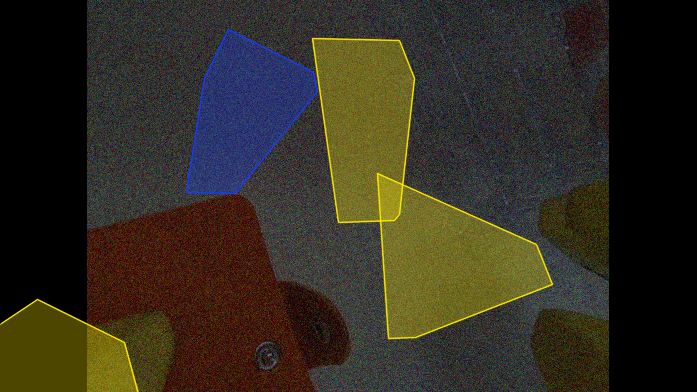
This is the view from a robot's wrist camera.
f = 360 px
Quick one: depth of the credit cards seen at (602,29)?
0.205m

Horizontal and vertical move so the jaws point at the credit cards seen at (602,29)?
right 0.145m / up 0.068m

